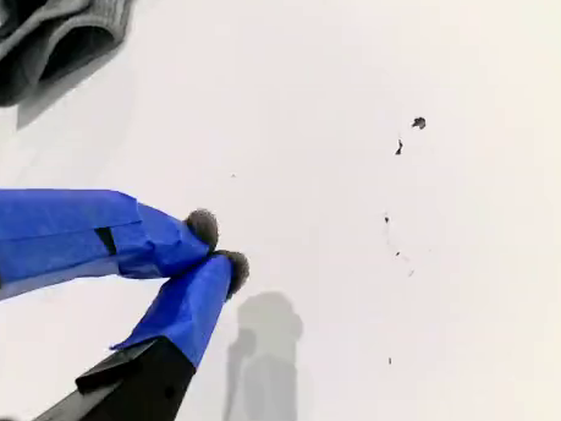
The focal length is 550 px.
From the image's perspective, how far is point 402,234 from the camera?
0.144 metres

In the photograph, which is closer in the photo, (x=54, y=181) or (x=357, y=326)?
(x=357, y=326)

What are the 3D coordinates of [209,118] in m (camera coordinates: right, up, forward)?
(-0.026, 0.034, 0.203)

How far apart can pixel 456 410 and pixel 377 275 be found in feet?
0.121

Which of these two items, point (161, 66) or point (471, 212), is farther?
point (161, 66)

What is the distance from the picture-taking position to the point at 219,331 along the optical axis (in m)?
0.168

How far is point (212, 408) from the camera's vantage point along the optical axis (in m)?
0.160

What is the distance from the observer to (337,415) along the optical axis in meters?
0.138

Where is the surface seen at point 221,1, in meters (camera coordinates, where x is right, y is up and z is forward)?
(-0.024, 0.085, 0.224)

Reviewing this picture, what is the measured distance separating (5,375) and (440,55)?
20.0 cm

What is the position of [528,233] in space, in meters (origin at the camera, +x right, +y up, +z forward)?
(0.056, -0.005, 0.127)

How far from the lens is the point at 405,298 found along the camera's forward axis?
13.8 centimetres

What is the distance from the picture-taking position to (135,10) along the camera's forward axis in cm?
26.2

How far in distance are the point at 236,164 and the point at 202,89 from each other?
1.65 inches

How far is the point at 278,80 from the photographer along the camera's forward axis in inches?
7.46

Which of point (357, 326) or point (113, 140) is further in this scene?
point (113, 140)

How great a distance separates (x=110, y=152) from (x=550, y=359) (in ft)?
0.592

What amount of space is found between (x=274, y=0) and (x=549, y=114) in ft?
0.371

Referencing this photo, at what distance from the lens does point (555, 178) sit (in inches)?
5.02

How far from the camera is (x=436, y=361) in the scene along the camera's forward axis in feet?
0.424

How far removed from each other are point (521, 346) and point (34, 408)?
0.558 feet
